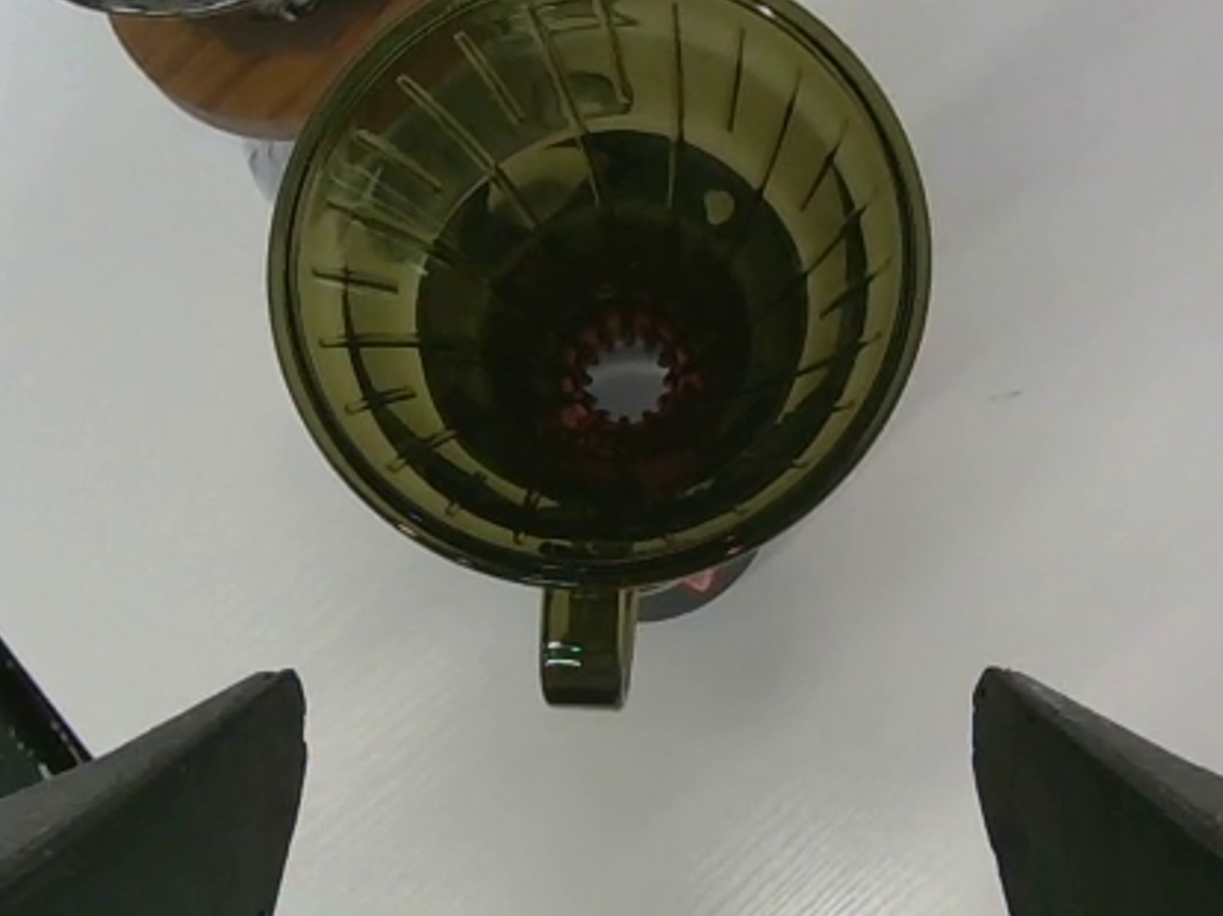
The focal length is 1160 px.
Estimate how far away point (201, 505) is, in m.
0.394
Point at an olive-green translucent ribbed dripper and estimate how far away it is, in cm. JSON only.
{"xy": [602, 257], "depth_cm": 24.9}
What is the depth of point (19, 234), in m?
0.408
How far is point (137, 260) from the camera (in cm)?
40.5
